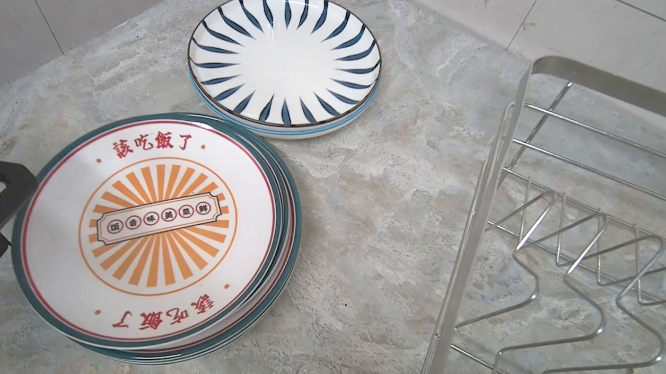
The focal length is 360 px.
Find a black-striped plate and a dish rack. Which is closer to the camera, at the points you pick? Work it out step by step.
Black-striped plate: pixel (284, 61), depth ≈ 38.7 cm
Dish rack: pixel (622, 281), depth ≈ 30.0 cm
Compare the depths: 30.0 < 38.7
Answer: dish rack
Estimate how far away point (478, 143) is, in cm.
36.8
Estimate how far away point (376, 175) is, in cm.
34.3
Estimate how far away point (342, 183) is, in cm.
33.6
